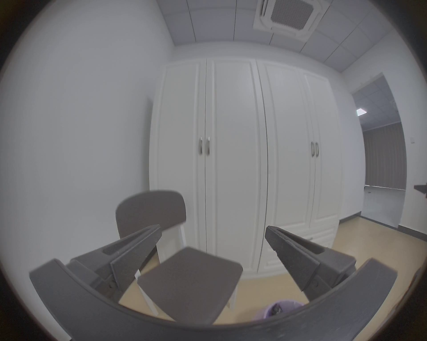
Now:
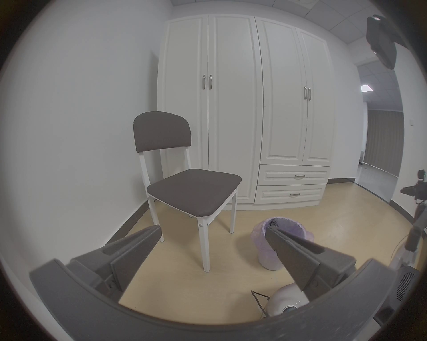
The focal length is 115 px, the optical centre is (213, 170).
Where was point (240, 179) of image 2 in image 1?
[241, 269]
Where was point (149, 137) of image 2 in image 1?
[135, 228]
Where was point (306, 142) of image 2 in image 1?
[314, 204]
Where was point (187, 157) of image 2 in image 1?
[181, 233]
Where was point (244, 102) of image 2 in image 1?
[247, 170]
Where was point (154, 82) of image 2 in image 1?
[150, 135]
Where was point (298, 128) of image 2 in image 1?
[306, 191]
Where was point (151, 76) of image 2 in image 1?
[147, 127]
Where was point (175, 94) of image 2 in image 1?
[169, 158]
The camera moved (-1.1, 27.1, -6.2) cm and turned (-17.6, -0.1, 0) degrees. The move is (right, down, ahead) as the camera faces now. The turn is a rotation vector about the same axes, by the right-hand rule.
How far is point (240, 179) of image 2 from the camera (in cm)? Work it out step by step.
Match in image 1: (241, 269)
Lens distortion: too large to triangulate
Estimated depth ≈ 61.6 cm
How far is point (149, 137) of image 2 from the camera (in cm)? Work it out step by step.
Match in image 1: (135, 228)
Lens distortion: too large to triangulate
Estimated depth ≈ 50.5 cm
